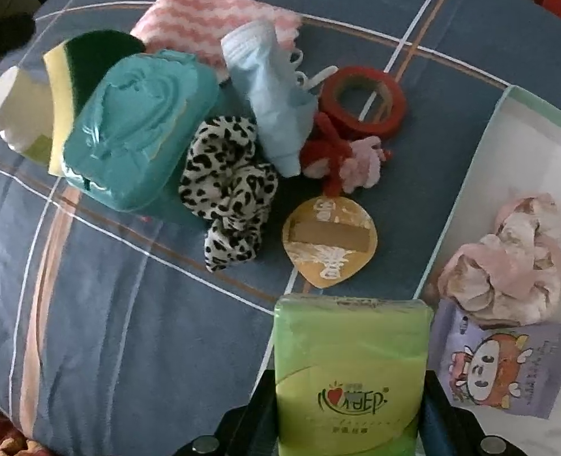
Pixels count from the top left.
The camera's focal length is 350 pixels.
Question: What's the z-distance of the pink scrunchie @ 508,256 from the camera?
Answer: About 15.0 centimeters from the camera.

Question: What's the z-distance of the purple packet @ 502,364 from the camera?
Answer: About 13.9 centimeters from the camera.

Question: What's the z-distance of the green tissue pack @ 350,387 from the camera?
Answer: About 8.9 centimeters from the camera.

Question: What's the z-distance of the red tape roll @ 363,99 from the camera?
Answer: About 22.3 centimeters from the camera.

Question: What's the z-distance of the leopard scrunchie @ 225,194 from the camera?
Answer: About 15.8 centimeters from the camera.

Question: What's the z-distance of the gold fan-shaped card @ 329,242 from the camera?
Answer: About 18.7 centimeters from the camera.

